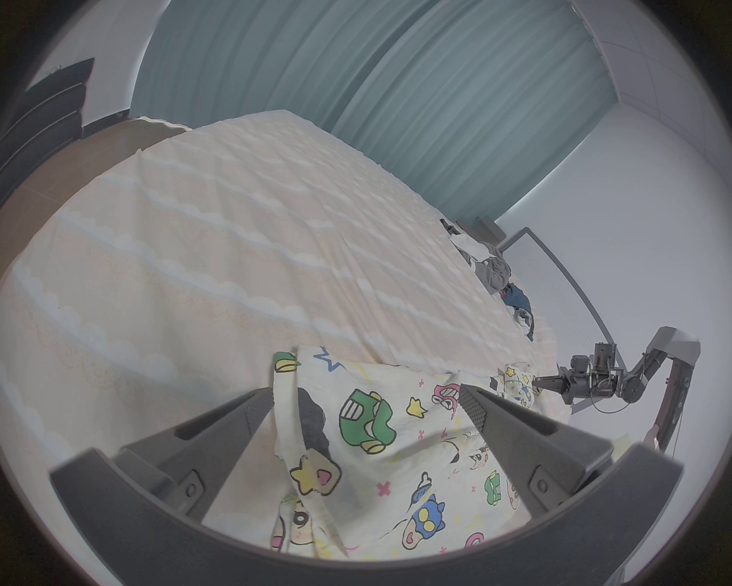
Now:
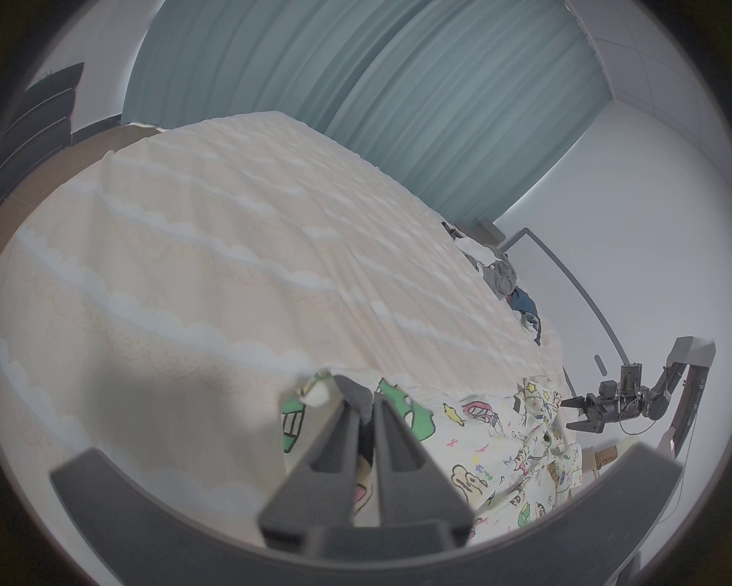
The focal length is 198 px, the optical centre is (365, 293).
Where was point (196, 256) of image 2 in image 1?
[225, 238]
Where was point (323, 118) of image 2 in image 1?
[329, 116]
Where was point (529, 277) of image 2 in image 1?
[527, 275]
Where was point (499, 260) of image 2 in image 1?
[493, 257]
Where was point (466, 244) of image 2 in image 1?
[461, 240]
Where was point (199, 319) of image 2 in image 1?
[228, 280]
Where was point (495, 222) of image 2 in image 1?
[497, 221]
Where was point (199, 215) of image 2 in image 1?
[224, 208]
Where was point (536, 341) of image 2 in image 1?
[529, 336]
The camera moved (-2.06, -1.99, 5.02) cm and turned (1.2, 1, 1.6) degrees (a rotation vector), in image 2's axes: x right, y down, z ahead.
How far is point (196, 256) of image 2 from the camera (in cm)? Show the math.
Match in image 1: (225, 238)
Lens distortion: too large to triangulate
Depth ≈ 11.5 cm
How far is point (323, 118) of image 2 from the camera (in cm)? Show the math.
Match in image 1: (329, 116)
Lens distortion: too large to triangulate
Depth ≈ 93.5 cm
